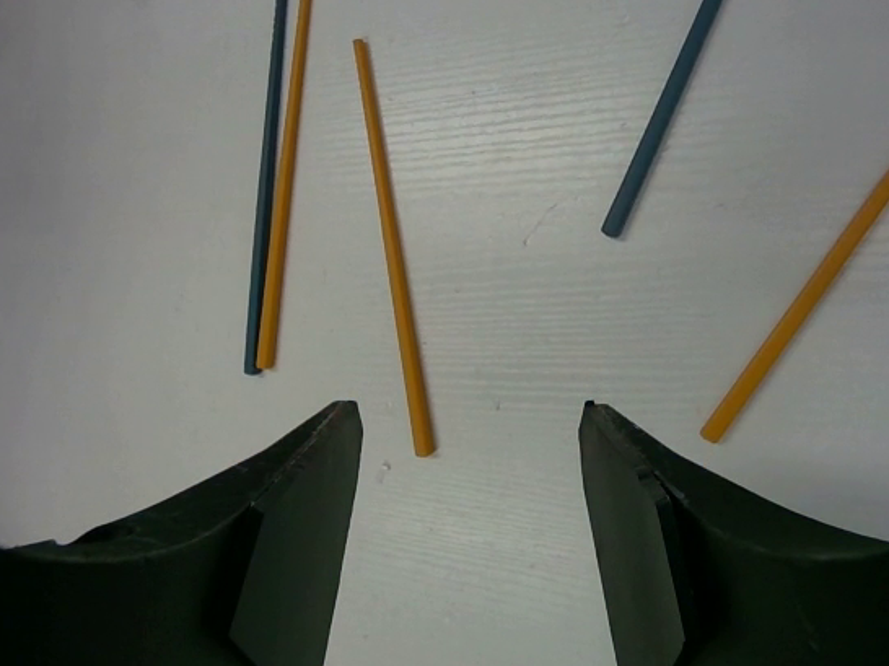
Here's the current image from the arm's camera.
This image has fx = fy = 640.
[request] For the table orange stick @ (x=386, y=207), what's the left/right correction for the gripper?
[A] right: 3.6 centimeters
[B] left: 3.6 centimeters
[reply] [B]
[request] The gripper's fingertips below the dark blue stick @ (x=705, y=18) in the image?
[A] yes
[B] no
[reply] [A]
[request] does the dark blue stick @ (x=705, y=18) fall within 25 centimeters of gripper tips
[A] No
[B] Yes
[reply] [B]
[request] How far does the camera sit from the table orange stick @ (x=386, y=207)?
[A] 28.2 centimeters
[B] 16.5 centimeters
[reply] [A]
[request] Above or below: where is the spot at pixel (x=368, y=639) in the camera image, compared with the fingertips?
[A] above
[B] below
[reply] [B]
